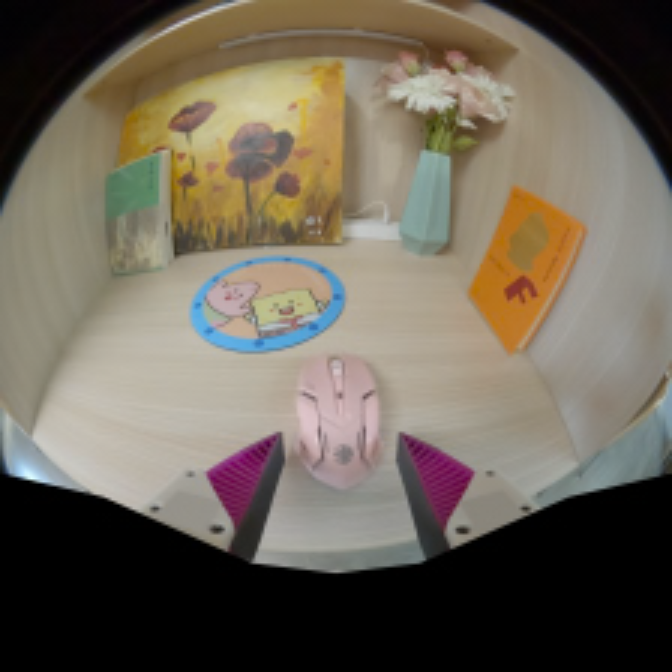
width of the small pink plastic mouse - 5.5 cm
